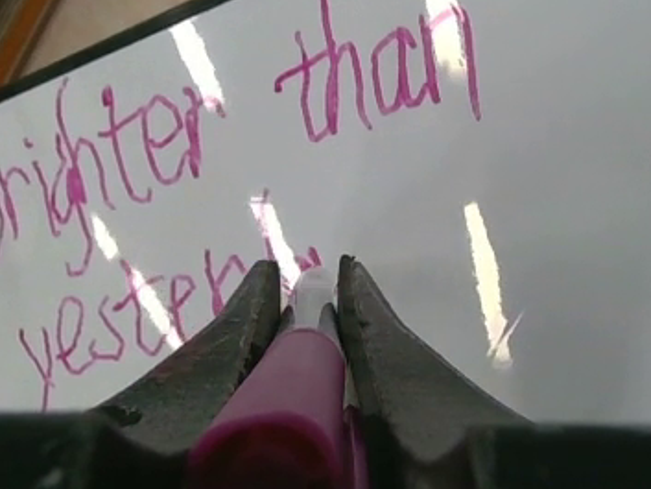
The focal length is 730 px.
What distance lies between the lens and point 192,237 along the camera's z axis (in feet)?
0.86

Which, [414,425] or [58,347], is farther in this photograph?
[58,347]

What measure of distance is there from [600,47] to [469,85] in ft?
0.12

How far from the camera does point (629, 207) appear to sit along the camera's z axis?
0.20m

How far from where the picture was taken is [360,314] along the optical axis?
0.11 metres

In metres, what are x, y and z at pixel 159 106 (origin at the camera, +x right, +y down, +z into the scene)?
(-0.059, -0.050, 0.256)

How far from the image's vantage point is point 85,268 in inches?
11.30

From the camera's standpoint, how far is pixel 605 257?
20.2 centimetres

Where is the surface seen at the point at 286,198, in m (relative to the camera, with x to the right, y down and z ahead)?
(-0.013, -0.016, 0.242)

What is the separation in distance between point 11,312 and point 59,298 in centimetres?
2.9

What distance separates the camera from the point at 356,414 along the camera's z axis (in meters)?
0.08

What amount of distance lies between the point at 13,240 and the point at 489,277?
0.20 metres

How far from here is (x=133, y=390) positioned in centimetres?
8.7

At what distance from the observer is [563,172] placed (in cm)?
20.2

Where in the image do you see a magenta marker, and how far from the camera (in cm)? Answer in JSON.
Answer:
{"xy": [286, 421], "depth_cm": 6.6}

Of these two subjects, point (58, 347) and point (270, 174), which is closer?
point (270, 174)

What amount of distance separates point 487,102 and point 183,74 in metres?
0.11

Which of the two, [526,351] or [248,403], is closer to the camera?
[248,403]
